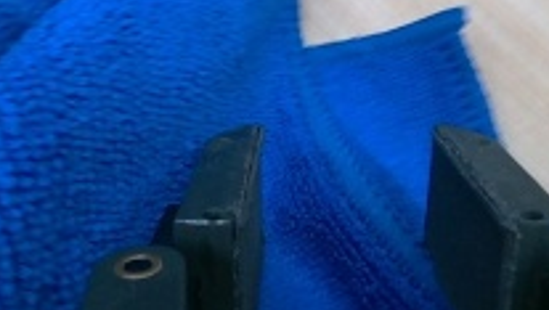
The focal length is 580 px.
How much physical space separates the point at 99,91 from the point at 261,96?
0.107ft

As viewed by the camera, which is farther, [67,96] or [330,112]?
[330,112]

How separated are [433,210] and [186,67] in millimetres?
47

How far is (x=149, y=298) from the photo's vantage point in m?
0.06

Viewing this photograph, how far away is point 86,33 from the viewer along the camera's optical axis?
0.09 m

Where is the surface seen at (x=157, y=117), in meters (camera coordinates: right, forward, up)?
(-0.019, 0.093, 0.006)

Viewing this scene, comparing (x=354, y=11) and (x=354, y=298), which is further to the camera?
(x=354, y=11)

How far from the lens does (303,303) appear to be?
97 mm

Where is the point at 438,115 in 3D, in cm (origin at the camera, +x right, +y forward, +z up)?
(3.4, 11.7, 0.8)

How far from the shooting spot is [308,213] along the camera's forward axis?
10.2 centimetres

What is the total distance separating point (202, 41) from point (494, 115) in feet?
0.23

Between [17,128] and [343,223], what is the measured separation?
5.4 cm

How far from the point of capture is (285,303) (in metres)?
0.10

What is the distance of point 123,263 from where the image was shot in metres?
0.07

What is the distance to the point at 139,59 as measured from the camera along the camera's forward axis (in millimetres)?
92

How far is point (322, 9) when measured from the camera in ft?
0.48

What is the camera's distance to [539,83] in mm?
137

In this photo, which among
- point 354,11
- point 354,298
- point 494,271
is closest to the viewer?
point 494,271

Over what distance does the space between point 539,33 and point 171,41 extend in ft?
0.32

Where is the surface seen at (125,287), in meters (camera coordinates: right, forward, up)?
(-0.016, 0.064, -0.014)

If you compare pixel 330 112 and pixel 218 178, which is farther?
pixel 330 112

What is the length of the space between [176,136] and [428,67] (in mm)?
60

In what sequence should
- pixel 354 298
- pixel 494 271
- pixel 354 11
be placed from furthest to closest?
pixel 354 11 → pixel 354 298 → pixel 494 271
